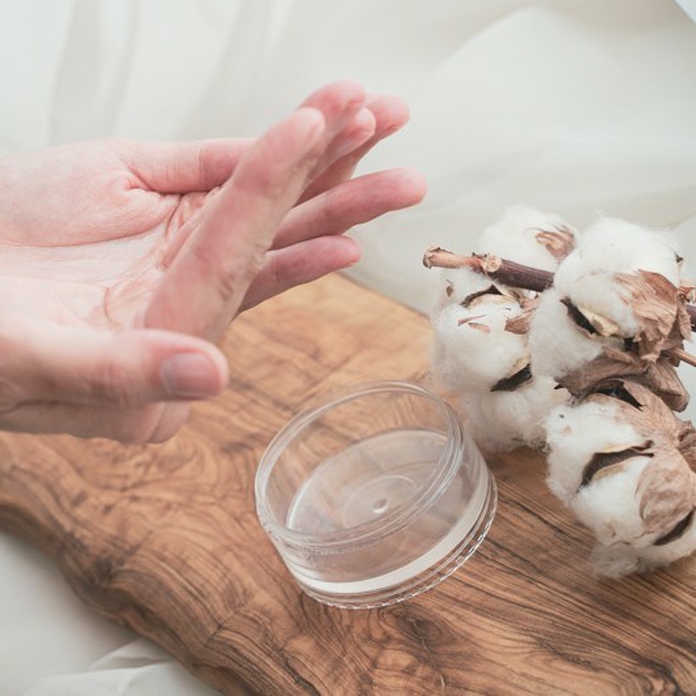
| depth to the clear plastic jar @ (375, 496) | 54 cm |
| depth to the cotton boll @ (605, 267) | 45 cm |
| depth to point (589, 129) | 63 cm |
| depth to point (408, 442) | 55 cm |
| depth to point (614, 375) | 46 cm |
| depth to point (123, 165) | 55 cm |
